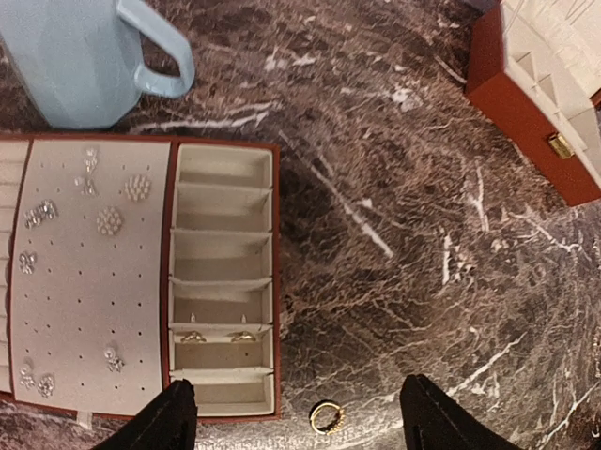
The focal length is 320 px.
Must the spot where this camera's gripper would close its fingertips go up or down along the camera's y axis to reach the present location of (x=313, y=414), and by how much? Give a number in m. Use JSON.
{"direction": "down", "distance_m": 0.065}

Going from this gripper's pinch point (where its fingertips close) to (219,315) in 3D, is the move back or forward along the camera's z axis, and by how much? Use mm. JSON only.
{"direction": "forward", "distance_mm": 78}

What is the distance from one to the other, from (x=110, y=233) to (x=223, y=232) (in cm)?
6.0

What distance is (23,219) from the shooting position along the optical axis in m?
0.133

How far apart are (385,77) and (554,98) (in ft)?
0.919

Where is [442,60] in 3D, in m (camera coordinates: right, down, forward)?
(0.163, -0.180, 0.292)

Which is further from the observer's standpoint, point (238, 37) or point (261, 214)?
point (238, 37)

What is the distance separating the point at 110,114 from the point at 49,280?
10.6 cm

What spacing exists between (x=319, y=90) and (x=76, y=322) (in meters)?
0.224

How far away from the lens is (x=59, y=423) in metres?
0.133

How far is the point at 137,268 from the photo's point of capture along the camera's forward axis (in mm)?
149

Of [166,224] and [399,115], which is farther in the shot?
[399,115]

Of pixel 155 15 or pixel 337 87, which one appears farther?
pixel 337 87

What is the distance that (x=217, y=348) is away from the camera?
167 millimetres

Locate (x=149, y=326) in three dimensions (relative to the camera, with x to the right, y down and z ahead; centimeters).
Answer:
(-7.1, 5.0, 14.4)

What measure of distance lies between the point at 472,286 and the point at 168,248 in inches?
9.13

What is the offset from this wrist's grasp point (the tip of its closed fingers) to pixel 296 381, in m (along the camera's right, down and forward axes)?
(0.000, 0.041, 0.089)

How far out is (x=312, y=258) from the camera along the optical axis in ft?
0.662

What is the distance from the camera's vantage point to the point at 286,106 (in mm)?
220

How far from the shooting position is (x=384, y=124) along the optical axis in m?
0.243

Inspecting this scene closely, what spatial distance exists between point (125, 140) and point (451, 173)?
0.820ft

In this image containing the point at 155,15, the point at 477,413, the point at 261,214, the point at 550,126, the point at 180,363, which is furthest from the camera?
the point at 550,126

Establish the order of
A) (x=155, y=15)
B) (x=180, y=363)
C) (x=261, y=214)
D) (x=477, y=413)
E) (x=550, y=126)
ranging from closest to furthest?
1. (x=155, y=15)
2. (x=180, y=363)
3. (x=261, y=214)
4. (x=477, y=413)
5. (x=550, y=126)

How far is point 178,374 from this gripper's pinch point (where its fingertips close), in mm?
84

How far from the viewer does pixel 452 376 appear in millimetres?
215

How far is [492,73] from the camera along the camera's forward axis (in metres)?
0.249

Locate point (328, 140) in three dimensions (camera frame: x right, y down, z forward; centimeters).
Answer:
(2.5, -6.1, 22.4)
